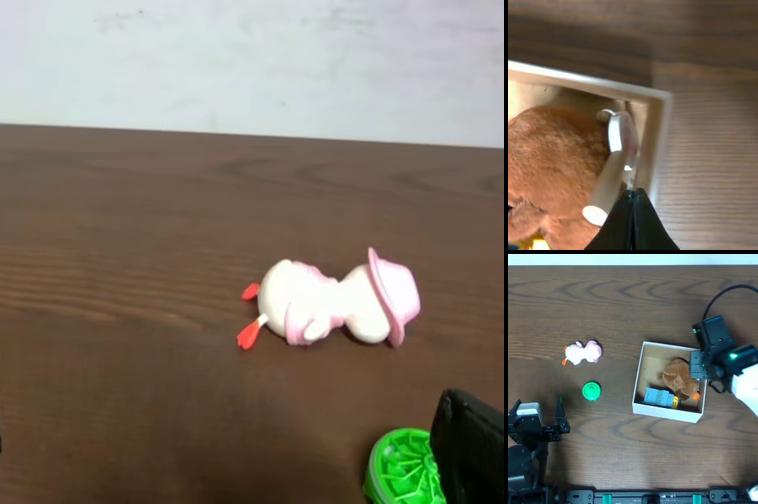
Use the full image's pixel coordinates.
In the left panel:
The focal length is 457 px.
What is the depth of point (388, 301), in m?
0.289
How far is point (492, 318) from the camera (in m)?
0.339
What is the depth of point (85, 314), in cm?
33.7
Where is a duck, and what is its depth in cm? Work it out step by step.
Location: (327, 304)
Edges: (258, 295), (419, 297)
Span in the image = √((419 − 258)² + (297 − 295)²) = 161 px
Actual span ≈ 10.5 cm
Depth = focal length × actual span ÷ span in the image = 457 × 10.5 ÷ 161 = 29.8 cm
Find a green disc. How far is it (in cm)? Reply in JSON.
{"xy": [405, 469], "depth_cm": 22.1}
